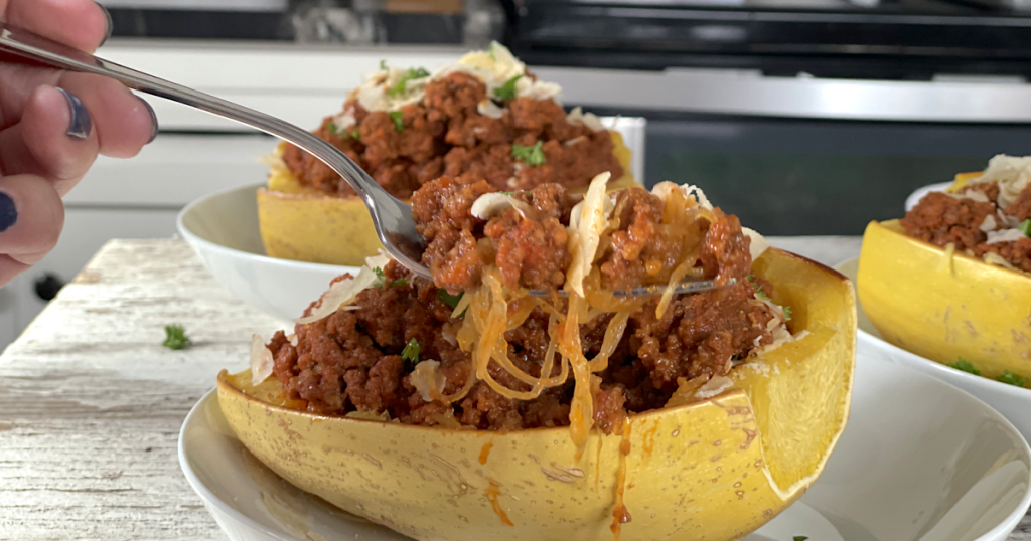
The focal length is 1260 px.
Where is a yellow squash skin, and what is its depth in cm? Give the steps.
Pixel: (341, 217)
Endpoints: (261, 230), (632, 174)
Size in the image = sqrt((632 - 261)**2 + (230 - 174)**2) = 375 px
Physical size ~ 16.7 cm
Distance = focal length * physical size / size in the image = 1260 * 16.7 / 375 = 56.1 cm
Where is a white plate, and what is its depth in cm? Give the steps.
Pixel: (284, 278)
Endpoints: (205, 264), (642, 150)
Size in the image = sqrt((642 - 205)**2 + (264 - 150)**2) = 452 px
Physical size ~ 18.4 cm
Distance = focal length * physical size / size in the image = 1260 * 18.4 / 452 = 51.3 cm
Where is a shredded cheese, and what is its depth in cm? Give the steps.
Pixel: (587, 232)
Endpoints: (572, 292), (602, 173)
Size in the image = sqrt((602 - 572)**2 + (292 - 173)**2) = 123 px
Physical size ~ 3.3 cm
Distance = focal length * physical size / size in the image = 1260 * 3.3 / 123 = 33.8 cm
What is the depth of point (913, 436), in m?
0.398
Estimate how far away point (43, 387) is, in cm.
47.2
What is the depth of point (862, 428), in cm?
41.0
